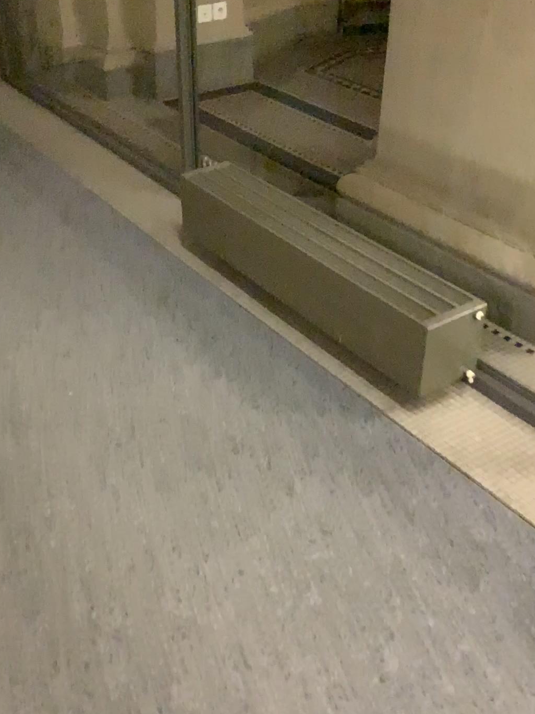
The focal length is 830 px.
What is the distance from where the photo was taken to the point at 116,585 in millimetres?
1677

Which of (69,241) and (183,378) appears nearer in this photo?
(183,378)

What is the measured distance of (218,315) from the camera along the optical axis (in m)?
2.58

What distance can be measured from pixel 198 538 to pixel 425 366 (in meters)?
0.73

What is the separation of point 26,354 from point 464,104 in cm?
151

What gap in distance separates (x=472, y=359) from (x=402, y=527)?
598mm

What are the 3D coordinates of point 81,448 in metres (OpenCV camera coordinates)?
(-0.46, 0.23, 2.04)

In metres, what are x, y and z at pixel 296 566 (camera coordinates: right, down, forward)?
(0.06, 0.44, 1.73)

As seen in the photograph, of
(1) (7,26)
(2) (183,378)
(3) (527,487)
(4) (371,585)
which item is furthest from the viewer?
(1) (7,26)

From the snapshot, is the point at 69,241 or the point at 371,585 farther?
the point at 69,241

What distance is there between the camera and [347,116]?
426cm

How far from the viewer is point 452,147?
2.66m

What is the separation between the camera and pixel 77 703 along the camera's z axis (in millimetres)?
1447

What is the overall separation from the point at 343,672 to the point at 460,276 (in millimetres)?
1458

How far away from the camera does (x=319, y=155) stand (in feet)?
12.4

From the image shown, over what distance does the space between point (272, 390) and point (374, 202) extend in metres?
1.00

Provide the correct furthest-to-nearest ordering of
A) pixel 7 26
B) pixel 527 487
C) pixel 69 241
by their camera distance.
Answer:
pixel 7 26, pixel 69 241, pixel 527 487

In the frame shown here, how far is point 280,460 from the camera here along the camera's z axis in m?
2.02

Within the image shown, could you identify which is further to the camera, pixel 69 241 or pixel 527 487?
pixel 69 241

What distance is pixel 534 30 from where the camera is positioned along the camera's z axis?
2287 mm

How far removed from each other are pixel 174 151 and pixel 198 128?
804mm

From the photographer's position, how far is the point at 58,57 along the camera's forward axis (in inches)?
179

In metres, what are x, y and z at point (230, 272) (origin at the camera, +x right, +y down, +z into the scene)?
(-0.12, -0.28, 2.75)
